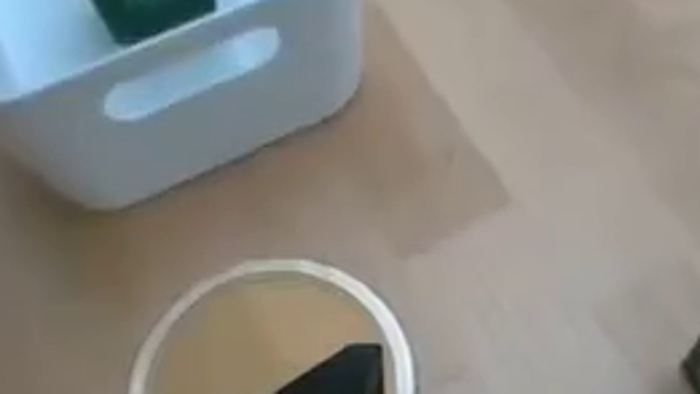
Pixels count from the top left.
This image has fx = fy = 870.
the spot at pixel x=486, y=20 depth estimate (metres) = 0.358
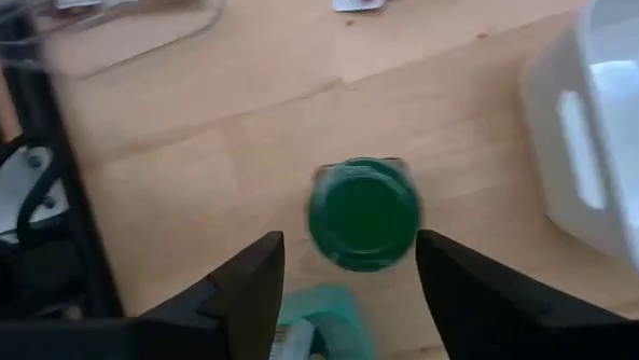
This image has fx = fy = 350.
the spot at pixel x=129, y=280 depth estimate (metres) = 0.266
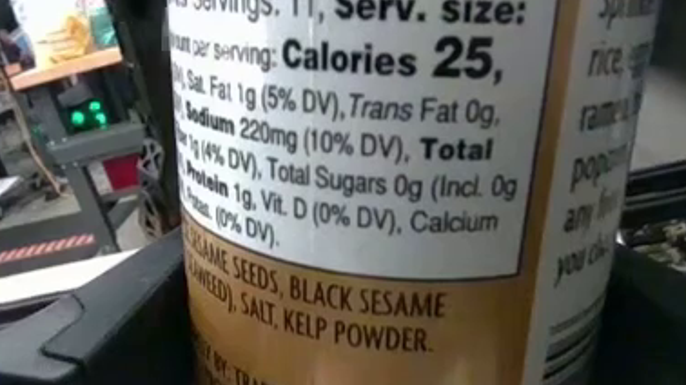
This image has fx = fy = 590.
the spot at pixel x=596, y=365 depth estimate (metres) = 0.087
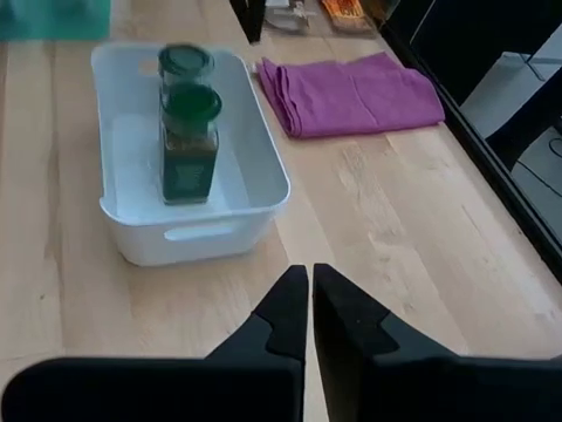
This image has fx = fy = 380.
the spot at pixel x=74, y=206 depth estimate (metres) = 0.329
